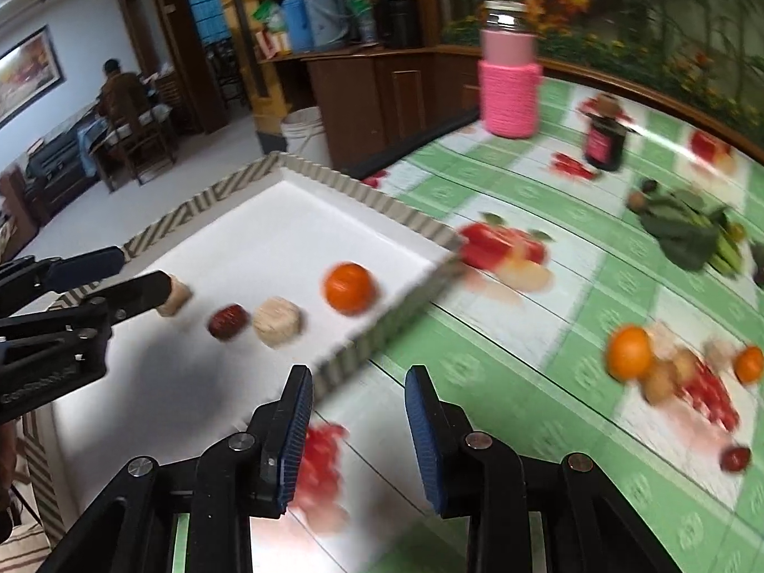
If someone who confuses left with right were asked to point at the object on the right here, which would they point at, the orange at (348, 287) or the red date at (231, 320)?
the red date

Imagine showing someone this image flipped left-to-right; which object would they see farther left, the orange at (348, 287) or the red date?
the orange

